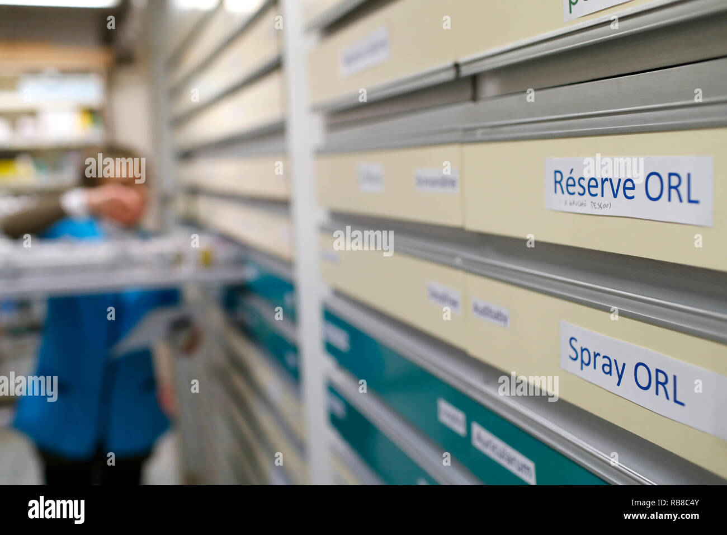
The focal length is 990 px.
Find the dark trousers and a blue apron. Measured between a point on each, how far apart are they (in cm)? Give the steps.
Dark trousers: pixel (92, 469), depth ≈ 345.4 cm
Blue apron: pixel (93, 374), depth ≈ 339.5 cm
Difference across the image ≈ 33.8 cm
Depth difference = 345.4 - 339.5 = 5.9 cm
Straight-line distance = √(difference across the image² + depth difference²) = √(33.8² + 5.9²) = 34.3 cm
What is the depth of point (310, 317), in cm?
277.4
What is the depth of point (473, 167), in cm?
181.9
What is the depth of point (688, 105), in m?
1.411
